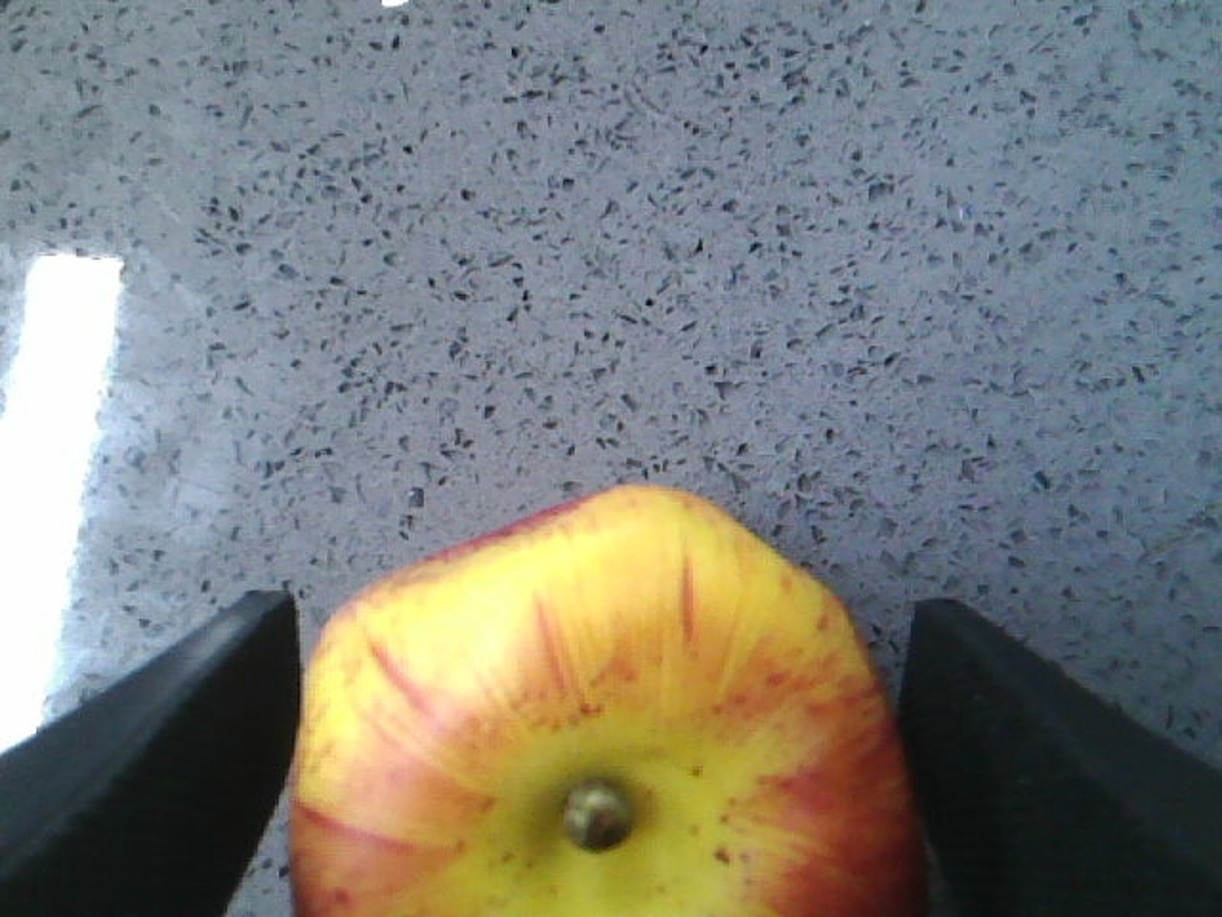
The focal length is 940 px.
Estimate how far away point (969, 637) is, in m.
0.10
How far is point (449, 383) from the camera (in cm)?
15.0
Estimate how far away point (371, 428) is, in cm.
14.8
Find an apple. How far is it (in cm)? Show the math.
Location: (600, 711)
Edge pixels: (304, 701), (886, 701)
Apparent size = 886 - 304 = 582 px
True size ≈ 5.9 cm
Depth = focal length × true size / apparent size = 940 × 5.9 / 582 = 9.5 cm
